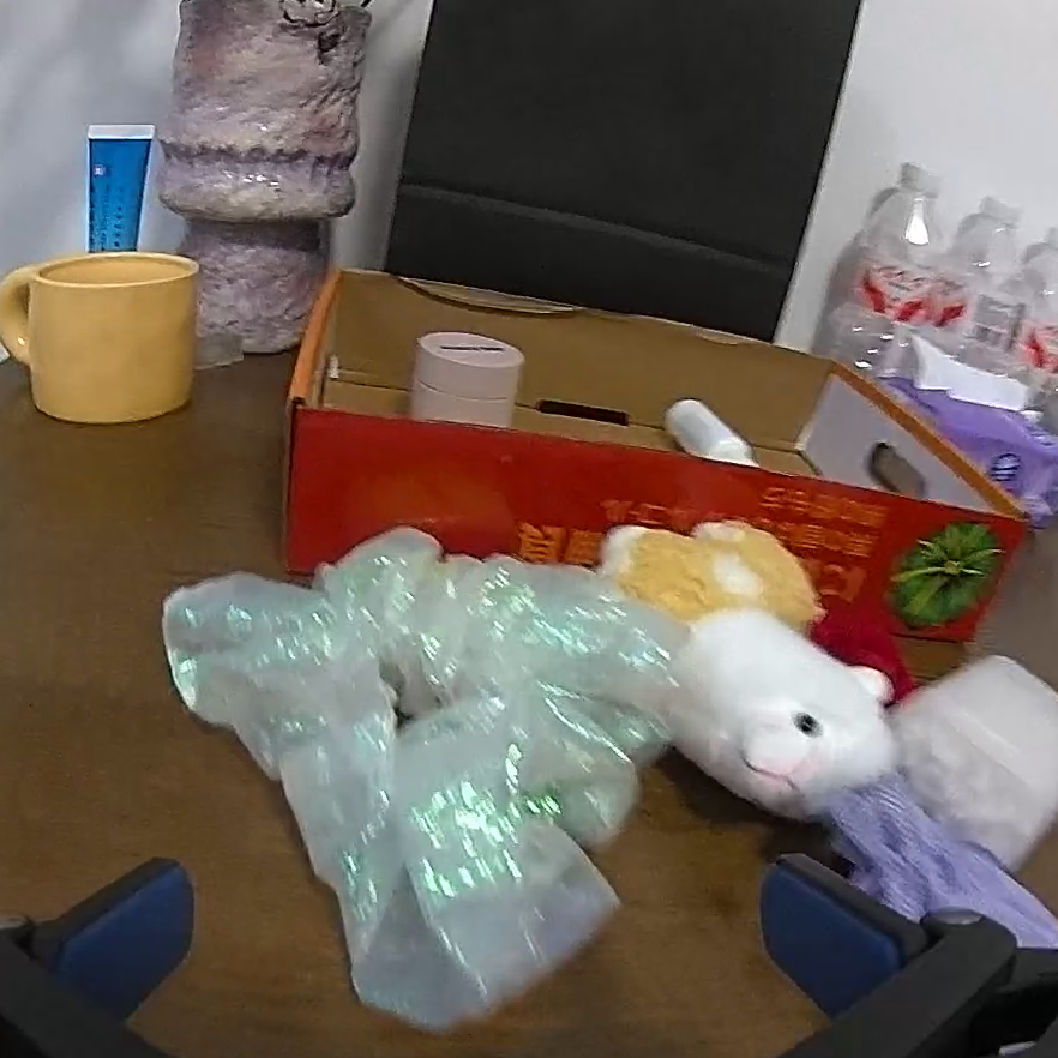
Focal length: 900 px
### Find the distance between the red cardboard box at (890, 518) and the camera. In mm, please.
349 millimeters

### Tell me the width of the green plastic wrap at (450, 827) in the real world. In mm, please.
114 millimeters

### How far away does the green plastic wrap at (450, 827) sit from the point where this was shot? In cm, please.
19.4 centimeters

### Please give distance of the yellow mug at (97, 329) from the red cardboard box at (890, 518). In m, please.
0.389 meters

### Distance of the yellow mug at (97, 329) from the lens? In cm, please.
40.9 centimeters

